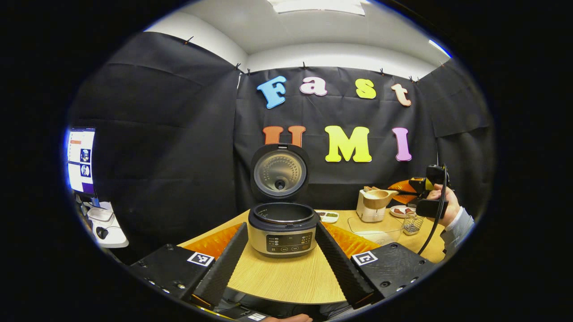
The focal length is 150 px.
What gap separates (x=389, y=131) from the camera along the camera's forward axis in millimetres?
883

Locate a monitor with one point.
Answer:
[80,161]

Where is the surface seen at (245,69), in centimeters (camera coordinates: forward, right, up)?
(113.7, -41.9, 107.9)

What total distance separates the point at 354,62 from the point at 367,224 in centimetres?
159.1

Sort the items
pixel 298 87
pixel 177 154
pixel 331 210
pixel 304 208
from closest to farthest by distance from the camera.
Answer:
pixel 304 208
pixel 177 154
pixel 331 210
pixel 298 87

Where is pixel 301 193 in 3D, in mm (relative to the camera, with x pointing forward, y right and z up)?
(547, 58, -142)

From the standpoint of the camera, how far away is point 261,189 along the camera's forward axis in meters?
0.516

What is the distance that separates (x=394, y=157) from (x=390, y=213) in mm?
481

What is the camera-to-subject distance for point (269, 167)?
50.9 centimetres

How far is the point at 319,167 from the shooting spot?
0.986 m

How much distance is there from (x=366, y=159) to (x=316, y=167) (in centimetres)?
37.7

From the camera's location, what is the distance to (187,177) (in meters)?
0.735

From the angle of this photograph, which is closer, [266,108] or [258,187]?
[258,187]

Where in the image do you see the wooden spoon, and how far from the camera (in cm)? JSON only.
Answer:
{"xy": [378, 196], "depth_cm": 33.0}

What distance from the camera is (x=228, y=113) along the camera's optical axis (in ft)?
3.319

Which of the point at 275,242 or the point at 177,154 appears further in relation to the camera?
the point at 177,154

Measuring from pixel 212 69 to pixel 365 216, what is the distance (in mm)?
1529

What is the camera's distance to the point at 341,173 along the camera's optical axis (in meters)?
0.955

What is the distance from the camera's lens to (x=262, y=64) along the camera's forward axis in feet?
3.751

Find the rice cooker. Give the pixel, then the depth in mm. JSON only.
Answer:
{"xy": [282, 229], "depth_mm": 322}

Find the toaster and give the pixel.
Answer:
(367, 210)
